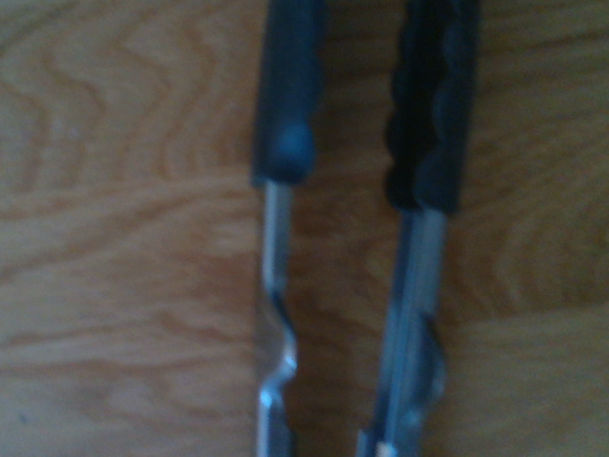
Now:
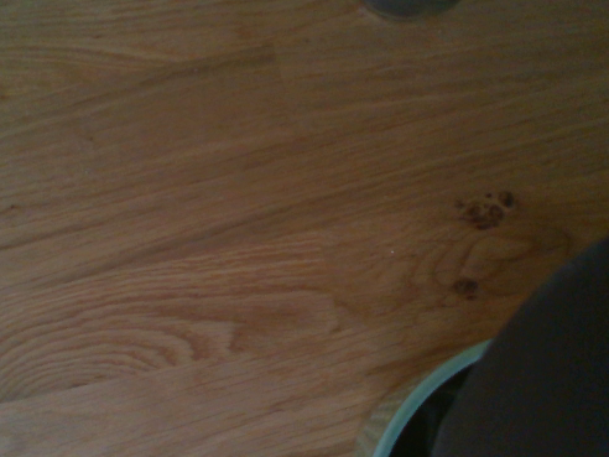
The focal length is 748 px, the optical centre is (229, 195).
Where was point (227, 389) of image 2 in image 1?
out of view
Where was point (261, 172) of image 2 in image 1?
out of view
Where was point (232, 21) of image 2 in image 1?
out of view
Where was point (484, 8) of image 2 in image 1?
out of view
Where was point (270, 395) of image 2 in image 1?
out of view
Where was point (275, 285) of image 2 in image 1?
out of view
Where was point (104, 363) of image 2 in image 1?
out of view
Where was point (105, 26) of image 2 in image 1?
out of view
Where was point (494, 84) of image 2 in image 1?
out of view
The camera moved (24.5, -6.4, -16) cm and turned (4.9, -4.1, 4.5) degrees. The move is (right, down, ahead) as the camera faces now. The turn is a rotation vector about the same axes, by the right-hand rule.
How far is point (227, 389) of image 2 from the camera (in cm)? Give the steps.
Same point in image 1: out of view, so can't triangulate
Estimated depth ≈ 36.3 cm
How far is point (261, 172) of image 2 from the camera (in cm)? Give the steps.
Same point in image 1: out of view, so can't triangulate
Estimated depth ≈ 38.3 cm
